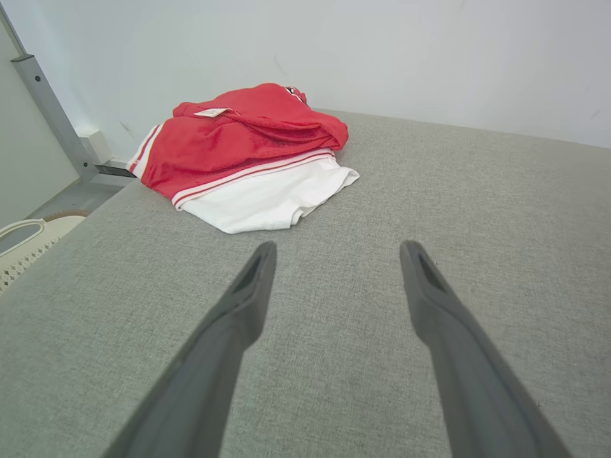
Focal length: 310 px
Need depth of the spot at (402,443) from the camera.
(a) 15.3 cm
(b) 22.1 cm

a

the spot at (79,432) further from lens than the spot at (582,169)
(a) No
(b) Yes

a

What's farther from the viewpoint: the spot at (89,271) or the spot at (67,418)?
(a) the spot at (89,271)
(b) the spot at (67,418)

a

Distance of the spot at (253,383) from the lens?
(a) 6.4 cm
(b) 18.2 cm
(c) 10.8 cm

b

